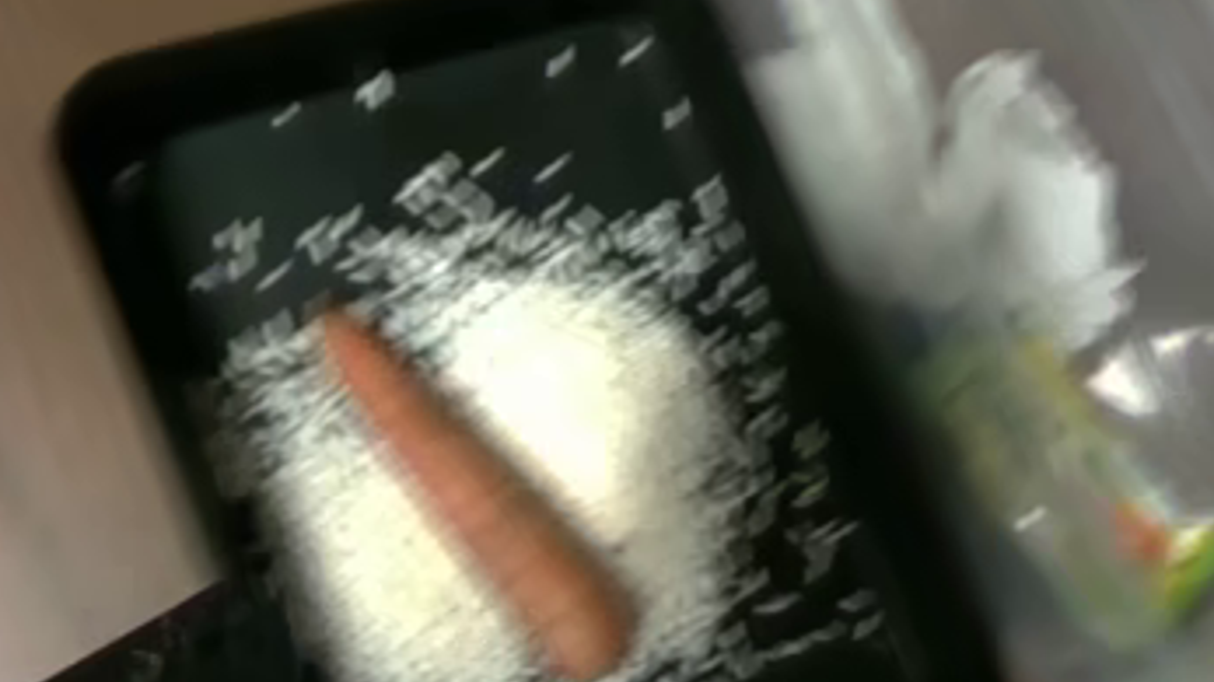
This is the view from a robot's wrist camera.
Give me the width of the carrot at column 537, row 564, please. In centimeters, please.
2.5 cm
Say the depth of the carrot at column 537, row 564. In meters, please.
0.308 m
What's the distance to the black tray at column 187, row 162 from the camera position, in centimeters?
32.2 cm
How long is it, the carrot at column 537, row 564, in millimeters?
126 mm
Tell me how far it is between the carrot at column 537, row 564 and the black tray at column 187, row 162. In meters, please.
0.152 m
